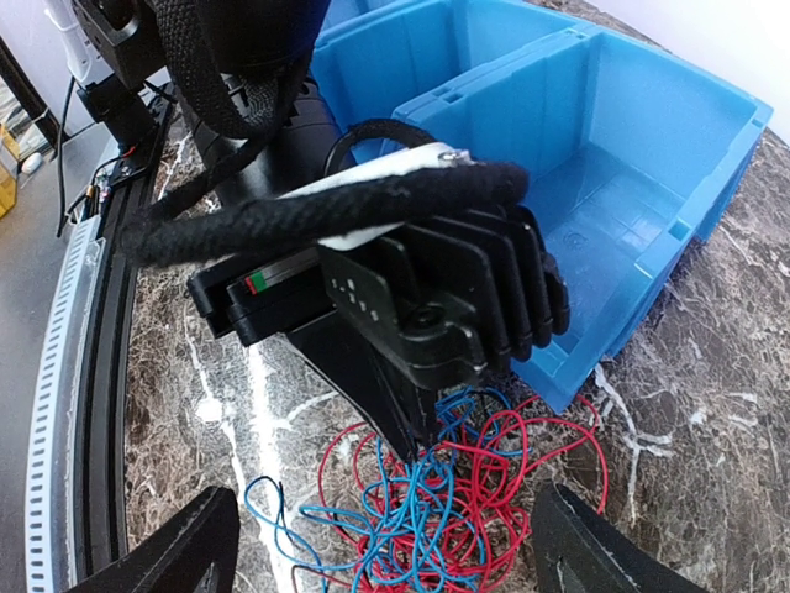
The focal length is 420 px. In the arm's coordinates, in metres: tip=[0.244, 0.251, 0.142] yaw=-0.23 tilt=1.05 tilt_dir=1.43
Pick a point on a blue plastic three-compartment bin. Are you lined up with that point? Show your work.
Blue plastic three-compartment bin: pixel (635, 142)
Going straight down, the gripper lands at: (423, 532)
Offset right in the image ≈ 0.196 m
Offset up in the image ≈ 0.261 m
Image right, in the arm's axes = (cos(yaw), sin(yaw)) = (cos(-0.23), sin(-0.23)) = (0.974, -0.228)
Image up, in the arm's axes = (-sin(yaw), cos(yaw)) = (0.228, 0.974)
Move = offset right × image right + offset up × image up = 0.196 × (0.974, -0.228) + 0.261 × (0.228, 0.974) = (0.250, 0.210) m
New position = tip + move = (0.244, 0.251) + (0.250, 0.210) = (0.494, 0.461) m
Distance to move = √(0.250² + 0.210²) = 0.326 m
Lined up (within 0.02 m)? 0.326 ≥ 0.02, so no
